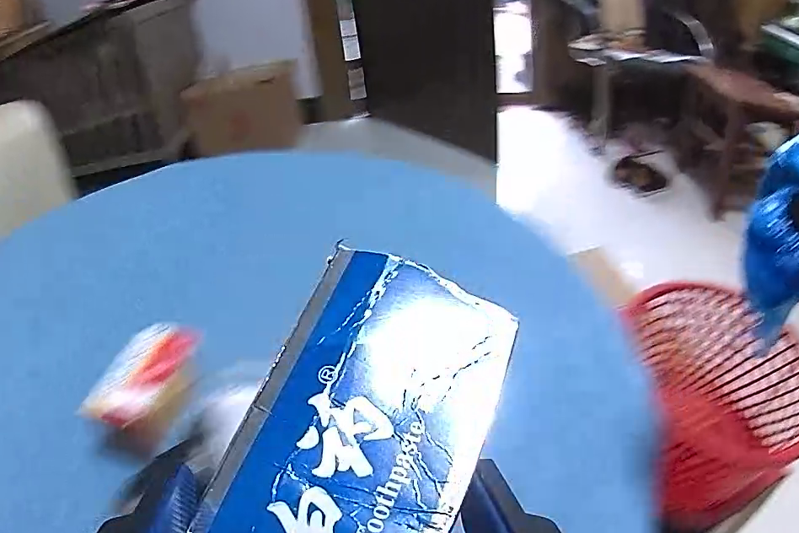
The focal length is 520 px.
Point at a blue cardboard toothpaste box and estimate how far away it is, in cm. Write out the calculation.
Location: (340, 481)
Endpoints: (265, 380), (468, 481)
Apparent size = √((468 - 265)² + (481 - 380)²) = 227 px
Physical size ≈ 4.9 cm
Depth = focal length × physical size / apparent size = 520 × 4.9 / 227 = 11.2 cm
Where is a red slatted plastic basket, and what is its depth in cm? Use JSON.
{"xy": [742, 413], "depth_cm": 43.6}
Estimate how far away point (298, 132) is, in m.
2.39
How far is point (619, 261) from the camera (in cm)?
136.5
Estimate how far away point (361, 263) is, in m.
0.13
